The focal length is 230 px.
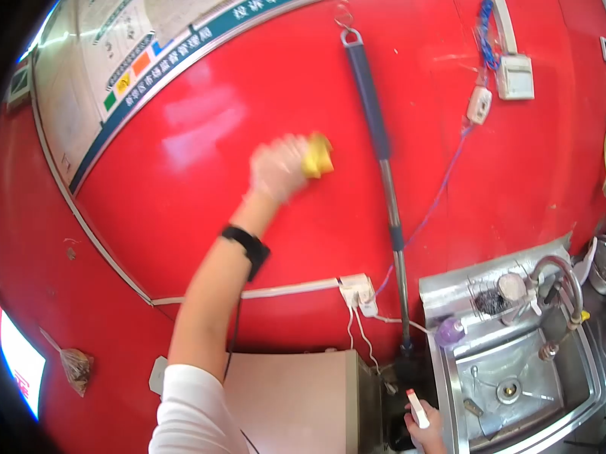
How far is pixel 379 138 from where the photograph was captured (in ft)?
1.108

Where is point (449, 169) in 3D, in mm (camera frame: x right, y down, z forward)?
(273, -110, 365)

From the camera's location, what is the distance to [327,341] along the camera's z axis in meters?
0.739

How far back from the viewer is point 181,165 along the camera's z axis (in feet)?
3.204

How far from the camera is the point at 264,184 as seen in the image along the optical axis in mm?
357

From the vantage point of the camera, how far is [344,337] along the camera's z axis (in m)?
0.717

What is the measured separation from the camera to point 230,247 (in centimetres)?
30.8

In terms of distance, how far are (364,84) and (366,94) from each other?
16 mm

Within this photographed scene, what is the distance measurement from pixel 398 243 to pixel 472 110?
307 millimetres

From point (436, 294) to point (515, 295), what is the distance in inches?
10.90

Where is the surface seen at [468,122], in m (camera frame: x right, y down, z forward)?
(0.289, -0.190, 0.307)

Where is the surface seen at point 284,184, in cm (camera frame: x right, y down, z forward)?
(-3.0, -6.4, 35.5)

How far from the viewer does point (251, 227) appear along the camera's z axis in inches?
14.52

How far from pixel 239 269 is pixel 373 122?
29.2cm

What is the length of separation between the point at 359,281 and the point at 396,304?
0.612ft

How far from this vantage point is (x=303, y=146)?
13.55 inches

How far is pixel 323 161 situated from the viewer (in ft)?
1.165
